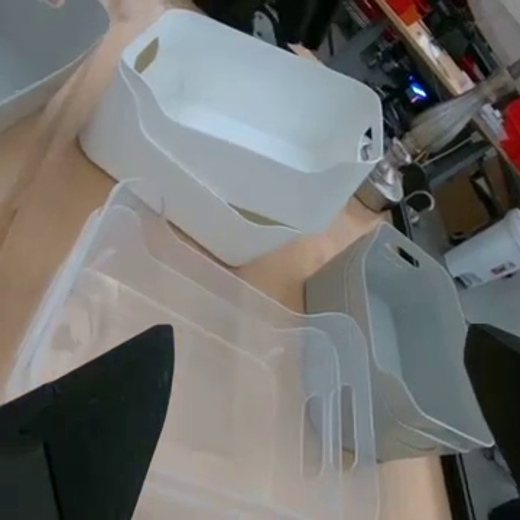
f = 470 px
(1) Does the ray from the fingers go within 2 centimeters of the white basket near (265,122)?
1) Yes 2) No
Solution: 2
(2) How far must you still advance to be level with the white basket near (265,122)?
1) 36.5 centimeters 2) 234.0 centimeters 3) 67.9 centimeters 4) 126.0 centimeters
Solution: 1
